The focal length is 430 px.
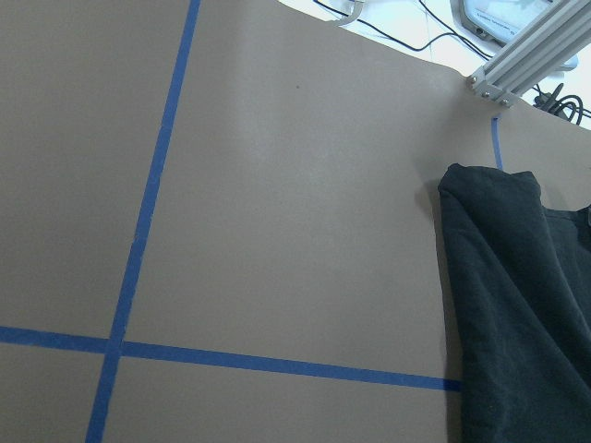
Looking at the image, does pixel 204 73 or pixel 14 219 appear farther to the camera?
pixel 204 73

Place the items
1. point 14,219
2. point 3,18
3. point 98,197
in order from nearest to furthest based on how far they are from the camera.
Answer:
point 14,219, point 98,197, point 3,18

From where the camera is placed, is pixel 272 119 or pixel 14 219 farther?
pixel 272 119

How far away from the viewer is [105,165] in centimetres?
34.2

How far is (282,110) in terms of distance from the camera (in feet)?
1.429

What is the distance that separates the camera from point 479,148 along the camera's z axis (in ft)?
1.775

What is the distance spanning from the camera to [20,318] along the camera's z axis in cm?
28.0

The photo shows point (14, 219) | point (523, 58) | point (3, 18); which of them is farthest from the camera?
point (523, 58)

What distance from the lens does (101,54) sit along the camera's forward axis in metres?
0.379

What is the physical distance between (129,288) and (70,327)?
0.045 m

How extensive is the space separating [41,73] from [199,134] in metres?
0.134

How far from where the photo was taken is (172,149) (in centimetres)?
37.0

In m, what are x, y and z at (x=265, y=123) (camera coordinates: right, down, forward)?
(-0.030, -0.099, 0.421)

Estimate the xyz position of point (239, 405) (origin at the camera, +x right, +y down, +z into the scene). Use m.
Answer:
(-0.041, 0.132, 0.312)

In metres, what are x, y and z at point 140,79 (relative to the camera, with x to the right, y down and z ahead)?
(-0.139, -0.129, 0.385)

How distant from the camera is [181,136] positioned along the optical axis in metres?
0.379

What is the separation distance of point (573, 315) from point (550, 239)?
84mm

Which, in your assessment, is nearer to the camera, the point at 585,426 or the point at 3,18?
the point at 3,18

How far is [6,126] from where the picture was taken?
0.323 metres

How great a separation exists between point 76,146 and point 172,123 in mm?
81

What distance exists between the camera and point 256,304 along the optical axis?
34.6cm

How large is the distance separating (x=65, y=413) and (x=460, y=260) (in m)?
0.367

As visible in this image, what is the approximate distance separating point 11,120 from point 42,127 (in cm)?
2.1
